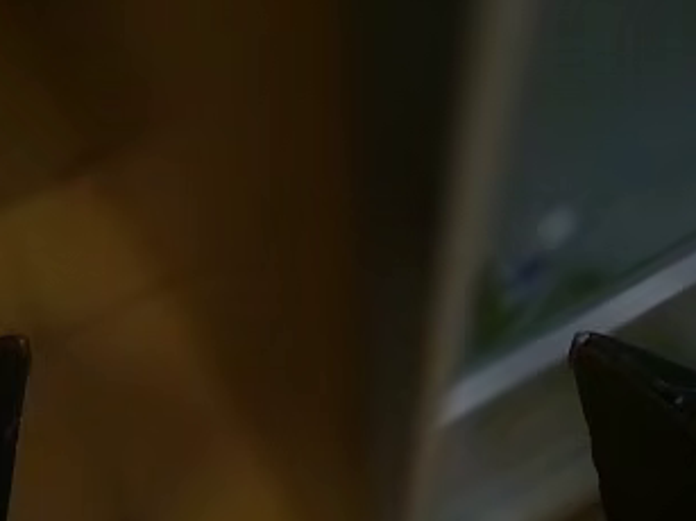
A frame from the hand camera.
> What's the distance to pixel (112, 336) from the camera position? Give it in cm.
around 74.8 centimeters
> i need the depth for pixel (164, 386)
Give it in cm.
around 72.7 centimeters
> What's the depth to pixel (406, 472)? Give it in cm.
around 35.4 centimeters
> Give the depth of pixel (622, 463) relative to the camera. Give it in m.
around 0.102 meters
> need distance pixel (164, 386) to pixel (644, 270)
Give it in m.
around 0.452 meters
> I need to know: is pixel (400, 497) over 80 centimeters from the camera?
no
